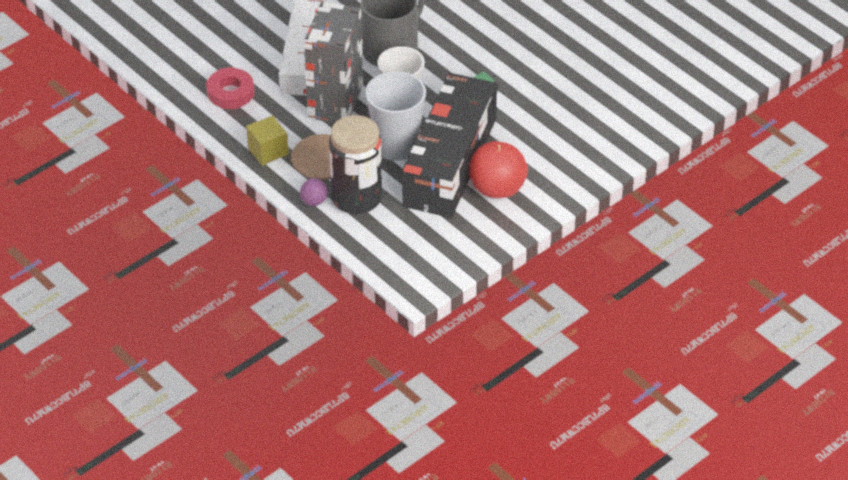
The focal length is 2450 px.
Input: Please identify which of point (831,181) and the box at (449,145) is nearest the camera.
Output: the box at (449,145)
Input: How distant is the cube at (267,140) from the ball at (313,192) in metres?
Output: 0.12 m
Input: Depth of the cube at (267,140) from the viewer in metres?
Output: 3.54 m
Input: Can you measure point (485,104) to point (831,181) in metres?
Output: 1.42 m
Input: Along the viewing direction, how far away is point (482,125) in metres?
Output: 3.54 m
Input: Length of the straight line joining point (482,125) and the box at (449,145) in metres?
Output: 0.08 m
